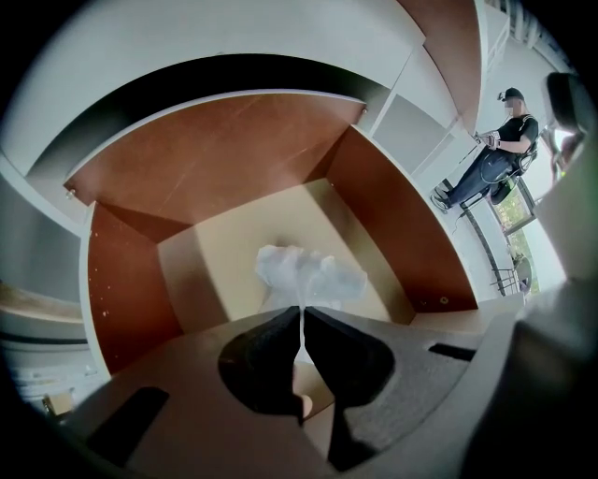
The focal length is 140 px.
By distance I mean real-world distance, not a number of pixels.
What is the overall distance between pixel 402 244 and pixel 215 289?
9.15 inches

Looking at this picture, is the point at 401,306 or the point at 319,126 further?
the point at 401,306

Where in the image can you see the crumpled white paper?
(309, 275)

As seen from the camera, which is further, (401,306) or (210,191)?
(401,306)

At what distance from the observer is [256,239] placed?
0.553 ft

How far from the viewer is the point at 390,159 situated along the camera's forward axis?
0.130 meters

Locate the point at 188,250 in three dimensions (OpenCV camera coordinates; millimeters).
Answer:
(-135, 13, 144)

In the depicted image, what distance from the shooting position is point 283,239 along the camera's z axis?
0.175m

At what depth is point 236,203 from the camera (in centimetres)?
17.2

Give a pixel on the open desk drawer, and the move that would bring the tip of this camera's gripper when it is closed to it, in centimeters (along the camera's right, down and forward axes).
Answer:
[392, 211], offset (10.6, -8.7, 4.5)

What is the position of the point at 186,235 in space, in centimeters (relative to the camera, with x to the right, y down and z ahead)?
(-14.3, -0.5, 14.9)

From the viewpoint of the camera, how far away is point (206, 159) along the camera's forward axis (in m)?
0.099

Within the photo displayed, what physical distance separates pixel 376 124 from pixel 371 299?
226 mm

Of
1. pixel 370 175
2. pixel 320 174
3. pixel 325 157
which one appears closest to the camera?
pixel 370 175

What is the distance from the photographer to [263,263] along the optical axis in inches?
4.76

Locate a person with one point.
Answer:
[490,149]

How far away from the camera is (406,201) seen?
135mm

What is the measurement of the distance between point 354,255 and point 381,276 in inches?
2.06

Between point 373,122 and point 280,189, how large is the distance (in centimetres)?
15.3

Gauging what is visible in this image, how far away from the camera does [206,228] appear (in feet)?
0.521
